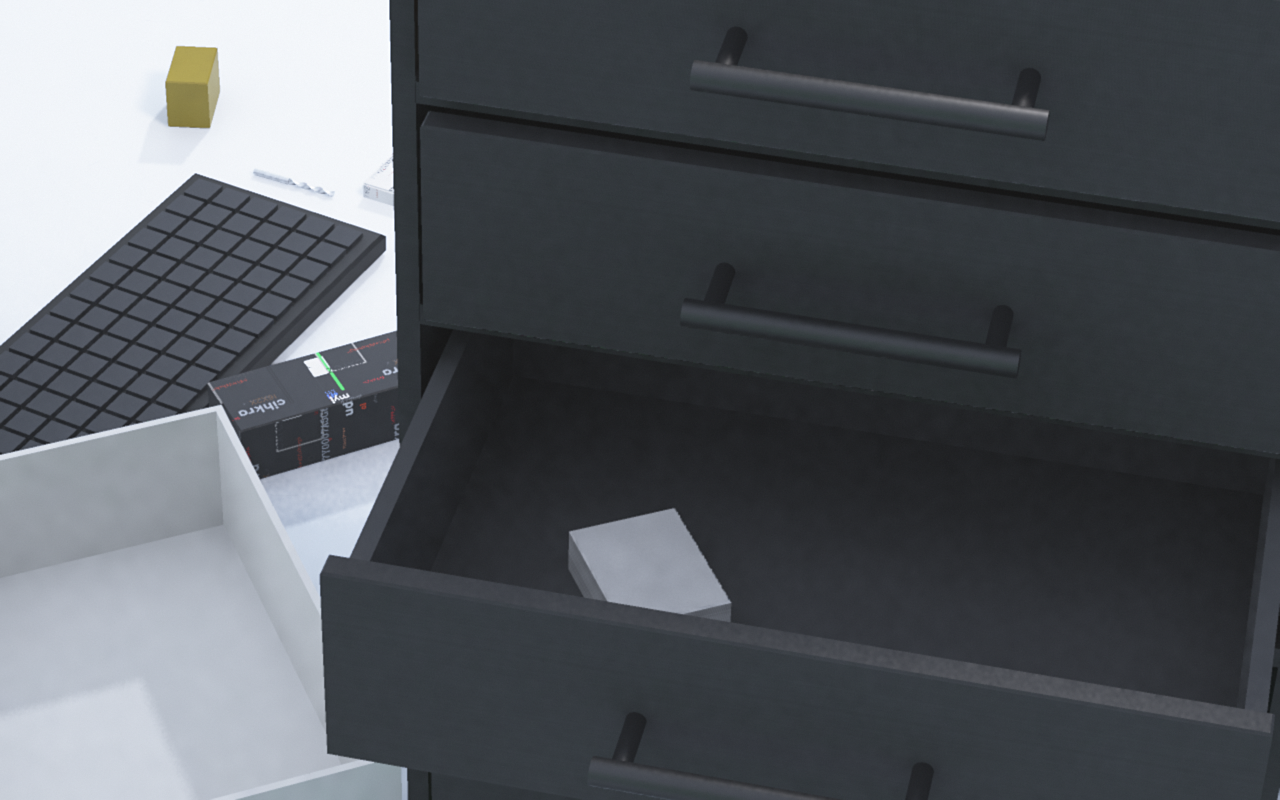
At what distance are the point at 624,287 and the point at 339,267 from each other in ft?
2.02

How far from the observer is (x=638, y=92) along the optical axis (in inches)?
49.42

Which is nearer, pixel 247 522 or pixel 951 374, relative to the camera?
pixel 951 374

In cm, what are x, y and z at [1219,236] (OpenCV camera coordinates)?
(21.3, -6.0, 124.2)

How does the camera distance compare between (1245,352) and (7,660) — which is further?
(7,660)

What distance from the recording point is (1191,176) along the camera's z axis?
4.015 feet

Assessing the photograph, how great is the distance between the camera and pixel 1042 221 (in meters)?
1.25

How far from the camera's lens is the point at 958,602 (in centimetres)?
137.5

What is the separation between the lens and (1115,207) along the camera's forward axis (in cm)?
141.5

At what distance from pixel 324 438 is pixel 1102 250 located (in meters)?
0.63

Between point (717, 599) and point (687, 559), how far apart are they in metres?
0.03

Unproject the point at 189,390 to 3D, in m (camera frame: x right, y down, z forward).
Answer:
(-0.241, -0.005, 1.808)

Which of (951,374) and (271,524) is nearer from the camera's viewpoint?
(951,374)

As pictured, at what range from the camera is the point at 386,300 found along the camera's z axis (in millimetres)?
1905

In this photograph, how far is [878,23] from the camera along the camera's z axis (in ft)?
3.98

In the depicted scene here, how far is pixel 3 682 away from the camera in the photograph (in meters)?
1.65

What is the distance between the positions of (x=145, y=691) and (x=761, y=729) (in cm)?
49.4
